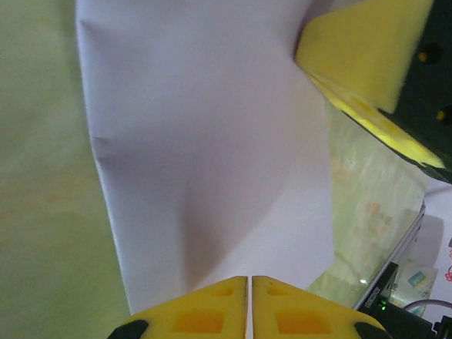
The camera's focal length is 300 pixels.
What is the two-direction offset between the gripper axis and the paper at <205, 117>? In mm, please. It's 12 mm to the left and 46 mm up in the gripper's frame.
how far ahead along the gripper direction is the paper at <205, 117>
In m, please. Still 0.011 m.
